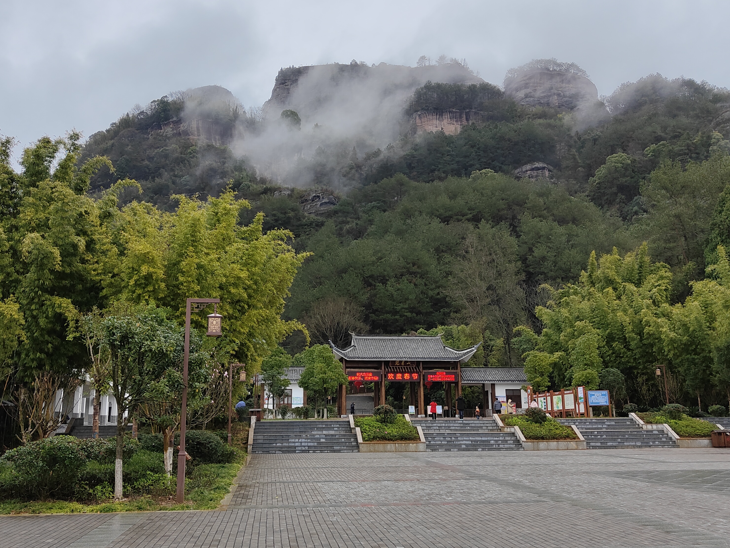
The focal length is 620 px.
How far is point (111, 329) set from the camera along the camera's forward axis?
29.9 ft

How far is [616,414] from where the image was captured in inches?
1120

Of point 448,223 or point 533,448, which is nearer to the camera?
point 533,448

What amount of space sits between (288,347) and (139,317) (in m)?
42.8

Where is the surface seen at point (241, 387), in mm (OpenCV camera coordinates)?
(-4140, 3785, 20731)

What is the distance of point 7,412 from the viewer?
1647cm

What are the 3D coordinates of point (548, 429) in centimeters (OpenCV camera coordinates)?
(644, 547, 2188)

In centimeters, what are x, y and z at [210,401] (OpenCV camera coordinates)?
(-397, 328, 1592)

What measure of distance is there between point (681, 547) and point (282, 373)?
1237 inches

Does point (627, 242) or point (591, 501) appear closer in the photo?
point (591, 501)

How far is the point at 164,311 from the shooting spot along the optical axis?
11636mm

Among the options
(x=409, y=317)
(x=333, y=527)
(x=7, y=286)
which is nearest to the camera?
(x=333, y=527)

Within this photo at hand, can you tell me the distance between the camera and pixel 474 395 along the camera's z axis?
3911cm

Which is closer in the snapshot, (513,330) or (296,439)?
(296,439)

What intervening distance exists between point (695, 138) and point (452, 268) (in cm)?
3145

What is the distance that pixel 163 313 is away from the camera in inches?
448

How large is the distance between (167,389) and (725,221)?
3466 cm

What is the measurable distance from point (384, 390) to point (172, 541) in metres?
25.4

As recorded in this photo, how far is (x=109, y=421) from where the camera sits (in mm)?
28527

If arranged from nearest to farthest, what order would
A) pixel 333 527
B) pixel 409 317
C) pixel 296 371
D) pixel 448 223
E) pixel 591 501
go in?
pixel 333 527, pixel 591 501, pixel 296 371, pixel 409 317, pixel 448 223

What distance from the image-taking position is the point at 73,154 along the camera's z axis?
14.3 m

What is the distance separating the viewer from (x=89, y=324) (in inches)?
384

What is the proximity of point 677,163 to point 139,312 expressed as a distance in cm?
5025
